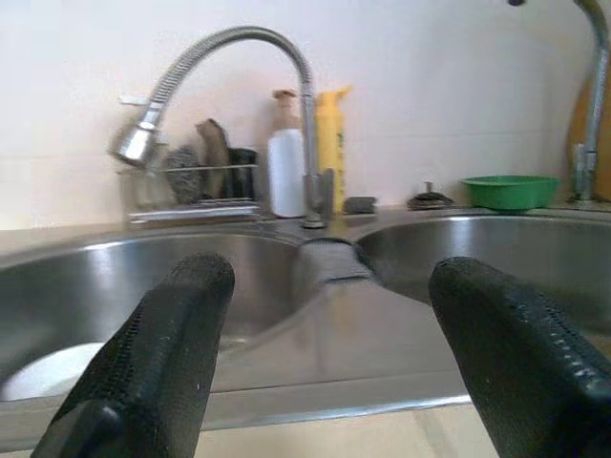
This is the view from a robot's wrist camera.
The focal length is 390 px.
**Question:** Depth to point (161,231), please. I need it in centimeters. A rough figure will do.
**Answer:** approximately 55cm

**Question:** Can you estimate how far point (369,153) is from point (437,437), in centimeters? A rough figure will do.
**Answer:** approximately 55cm

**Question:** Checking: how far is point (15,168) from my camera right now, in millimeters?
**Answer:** approximately 591mm

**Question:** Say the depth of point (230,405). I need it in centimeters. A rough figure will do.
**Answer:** approximately 17cm

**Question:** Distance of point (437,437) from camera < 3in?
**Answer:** no

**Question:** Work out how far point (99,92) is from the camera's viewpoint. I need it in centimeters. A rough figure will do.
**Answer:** approximately 58cm

